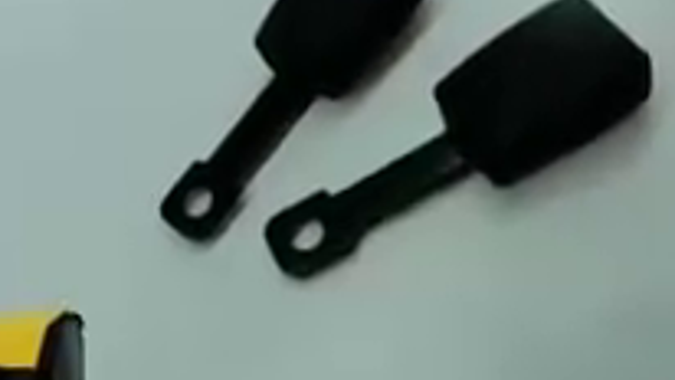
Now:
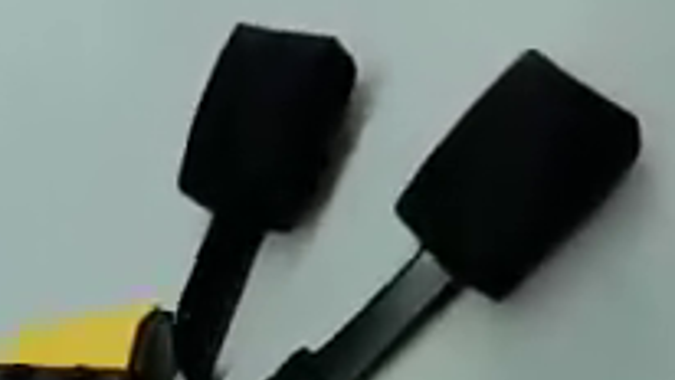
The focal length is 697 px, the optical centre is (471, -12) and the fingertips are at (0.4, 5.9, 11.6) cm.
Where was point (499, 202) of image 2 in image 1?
[523, 98]
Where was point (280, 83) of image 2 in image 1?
out of view
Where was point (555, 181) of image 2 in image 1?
[573, 98]
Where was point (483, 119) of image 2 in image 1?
[522, 35]
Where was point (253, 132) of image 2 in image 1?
[326, 15]
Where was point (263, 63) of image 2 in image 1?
out of view
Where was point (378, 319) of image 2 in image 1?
[393, 180]
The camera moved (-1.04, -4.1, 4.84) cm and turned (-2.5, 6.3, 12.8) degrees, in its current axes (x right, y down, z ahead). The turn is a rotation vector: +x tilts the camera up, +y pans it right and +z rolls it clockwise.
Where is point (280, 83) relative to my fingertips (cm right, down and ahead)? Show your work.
Same point in image 1: out of view, so can't triangulate
Estimated depth: about 25.5 cm
Right of the camera: about -7.2 cm
Down from the camera: about 3.6 cm
Offset = (right, down, depth) - fingertips = (-7.2, 3.6, 25.5) - (0.4, 5.9, 11.6) = (-7.6, -2.3, 13.9) cm
Between the fingers? no
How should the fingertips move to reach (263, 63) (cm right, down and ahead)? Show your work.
Same point in image 1: out of view, so can't triangulate
Estimated depth: about 26.0 cm
Right of the camera: about -8.0 cm
Down from the camera: about 2.9 cm
Offset = (right, down, depth) - fingertips = (-8.0, 2.9, 26.0) - (0.4, 5.9, 11.6) = (-8.4, -3.0, 14.4) cm
Between the fingers? no
